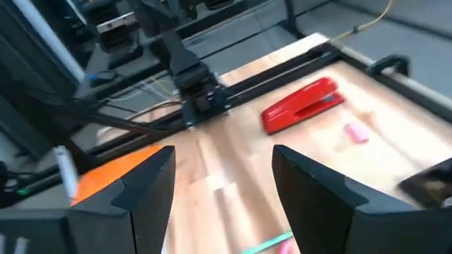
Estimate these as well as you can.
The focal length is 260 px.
How much length does the red stapler have in inches?
Answer: 6.5 inches.
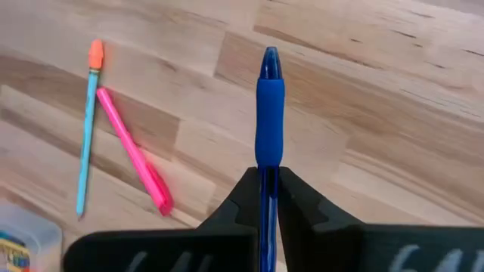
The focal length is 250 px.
How much length does the solid blue grip sleeve have in inches?
Answer: 1.3 inches.
